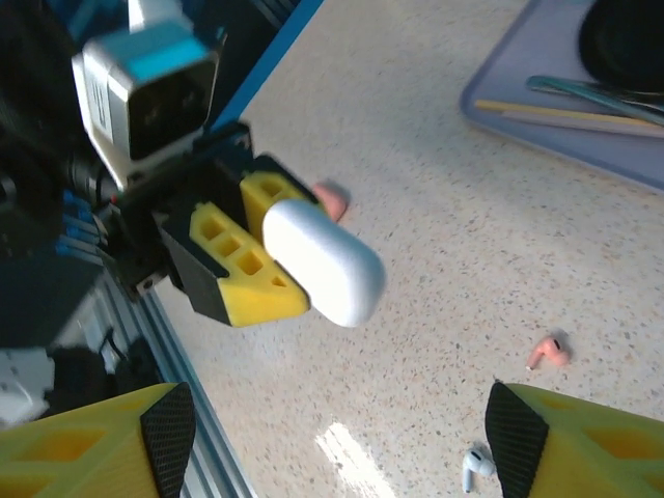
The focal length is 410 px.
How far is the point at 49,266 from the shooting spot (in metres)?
0.699

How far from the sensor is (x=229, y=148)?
0.207 meters

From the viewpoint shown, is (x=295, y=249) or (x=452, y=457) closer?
(x=295, y=249)

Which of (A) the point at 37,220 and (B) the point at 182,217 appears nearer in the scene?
(B) the point at 182,217

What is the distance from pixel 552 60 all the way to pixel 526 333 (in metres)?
0.266

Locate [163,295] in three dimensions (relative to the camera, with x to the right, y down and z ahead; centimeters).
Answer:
(-26.3, 6.5, 62.6)

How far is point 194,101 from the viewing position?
0.164 meters

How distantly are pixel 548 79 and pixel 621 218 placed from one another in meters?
0.153

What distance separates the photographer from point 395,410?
1.199 ft

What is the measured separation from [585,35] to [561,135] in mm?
92

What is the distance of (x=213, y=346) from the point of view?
0.527 meters

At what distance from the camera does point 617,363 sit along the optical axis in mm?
288

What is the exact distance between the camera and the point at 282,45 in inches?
27.41

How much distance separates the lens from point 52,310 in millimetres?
745

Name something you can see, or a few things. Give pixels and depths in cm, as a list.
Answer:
- pale tray [529, 62]: 40.3 cm

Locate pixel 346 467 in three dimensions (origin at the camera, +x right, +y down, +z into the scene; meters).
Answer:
(0.012, 0.198, 0.373)

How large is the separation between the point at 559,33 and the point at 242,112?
48.3 cm

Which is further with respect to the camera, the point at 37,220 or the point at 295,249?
the point at 37,220
